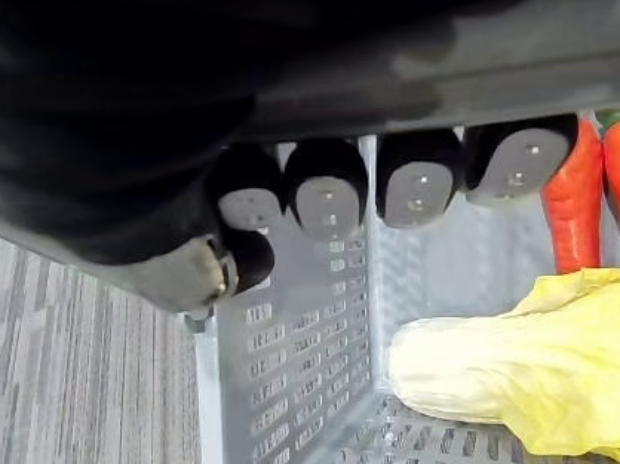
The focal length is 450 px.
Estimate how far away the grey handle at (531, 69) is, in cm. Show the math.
Actual span: about 1.7 cm
Edge pixels: (522, 1), (538, 116)
Span in the image = sqrt((538 - 522)^2 + (116 - 1)^2) = 116 px
Depth = focal length * actual span / span in the image = 450 * 1.7 / 116 = 6.6 cm
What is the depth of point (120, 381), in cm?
86.0
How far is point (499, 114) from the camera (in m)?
0.070
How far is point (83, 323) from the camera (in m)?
0.951
